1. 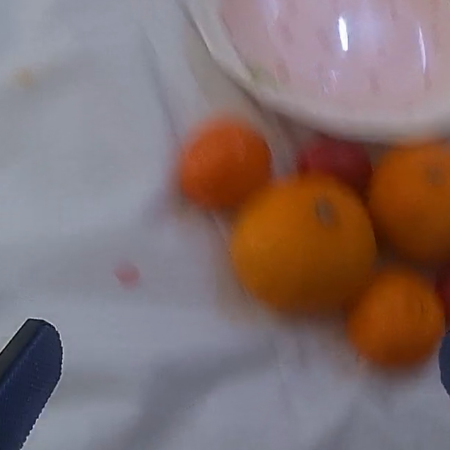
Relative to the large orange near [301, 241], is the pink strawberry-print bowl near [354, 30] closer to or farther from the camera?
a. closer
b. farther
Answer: b.
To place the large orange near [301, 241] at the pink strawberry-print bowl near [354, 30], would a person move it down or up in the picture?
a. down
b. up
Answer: b.
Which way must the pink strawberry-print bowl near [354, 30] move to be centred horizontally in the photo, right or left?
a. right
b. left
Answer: b.
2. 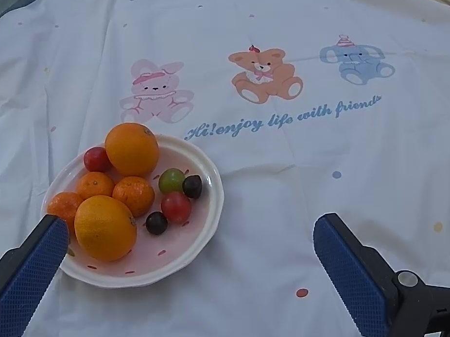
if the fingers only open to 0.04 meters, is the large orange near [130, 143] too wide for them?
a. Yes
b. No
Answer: a.
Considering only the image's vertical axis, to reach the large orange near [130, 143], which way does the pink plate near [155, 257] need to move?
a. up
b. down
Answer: a.
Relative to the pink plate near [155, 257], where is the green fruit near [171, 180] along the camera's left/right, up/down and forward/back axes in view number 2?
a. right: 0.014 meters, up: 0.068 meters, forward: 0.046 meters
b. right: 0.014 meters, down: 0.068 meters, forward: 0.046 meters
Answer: a.
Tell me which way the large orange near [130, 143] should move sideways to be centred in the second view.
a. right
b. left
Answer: a.
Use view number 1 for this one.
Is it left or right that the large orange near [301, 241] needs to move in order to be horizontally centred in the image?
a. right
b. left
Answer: b.
